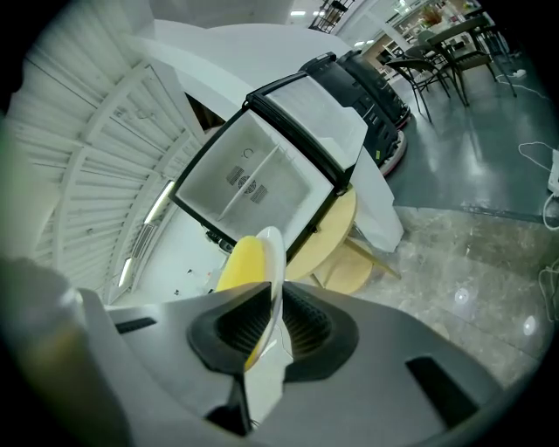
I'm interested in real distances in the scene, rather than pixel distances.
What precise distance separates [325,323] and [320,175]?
0.484m

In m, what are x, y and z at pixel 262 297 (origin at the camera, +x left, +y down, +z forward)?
(0.013, 0.061, 0.095)

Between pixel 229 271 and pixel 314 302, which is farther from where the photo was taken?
pixel 229 271

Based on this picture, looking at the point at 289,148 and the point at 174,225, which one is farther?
the point at 174,225

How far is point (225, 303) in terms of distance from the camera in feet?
0.215

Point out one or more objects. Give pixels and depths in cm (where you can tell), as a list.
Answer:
- plate (275, 263)
- fridge (272, 167): 61.2 cm
- corn (240, 263)

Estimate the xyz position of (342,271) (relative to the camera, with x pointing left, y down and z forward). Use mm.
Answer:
(-396, 314, 738)

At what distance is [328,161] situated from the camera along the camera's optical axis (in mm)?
409

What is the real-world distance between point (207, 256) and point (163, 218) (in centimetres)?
176.9

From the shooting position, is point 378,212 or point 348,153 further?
point 378,212

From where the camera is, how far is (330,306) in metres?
0.066

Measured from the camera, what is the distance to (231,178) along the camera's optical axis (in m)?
0.578

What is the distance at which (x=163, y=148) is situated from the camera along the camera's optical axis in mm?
1871

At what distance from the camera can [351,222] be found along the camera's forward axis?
0.365 meters

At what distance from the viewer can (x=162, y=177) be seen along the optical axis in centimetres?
239.3

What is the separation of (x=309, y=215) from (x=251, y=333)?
437 millimetres

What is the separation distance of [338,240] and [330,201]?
191mm

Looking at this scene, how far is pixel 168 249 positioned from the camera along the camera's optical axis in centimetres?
335.1
